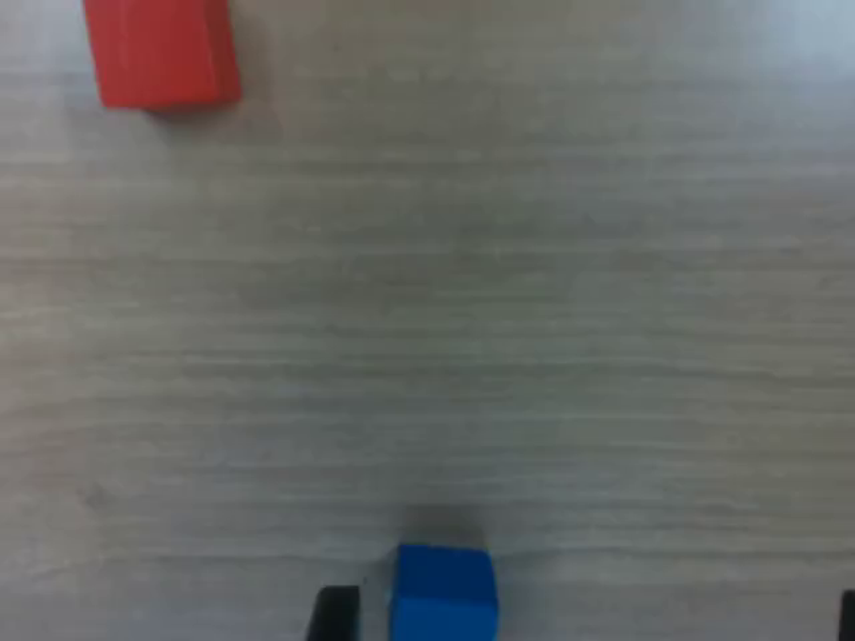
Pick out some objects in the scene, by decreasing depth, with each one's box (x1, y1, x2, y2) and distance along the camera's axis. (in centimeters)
1. blue cube: [390, 545, 498, 641]; 19.9 cm
2. red block: [84, 0, 240, 110]; 17.1 cm

